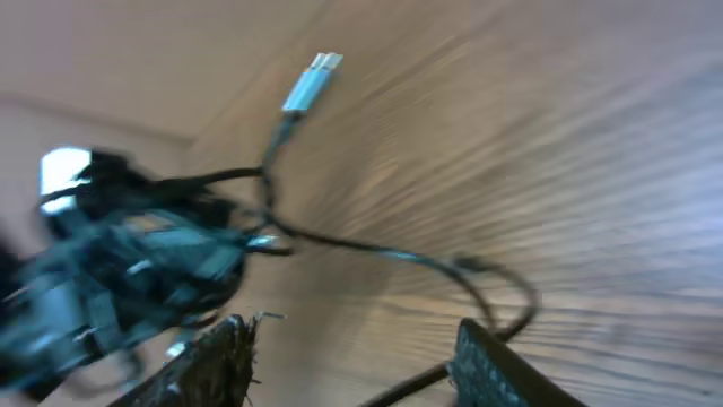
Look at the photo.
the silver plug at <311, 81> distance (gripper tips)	0.440 m
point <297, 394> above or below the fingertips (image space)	below
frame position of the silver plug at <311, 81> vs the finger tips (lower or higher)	higher
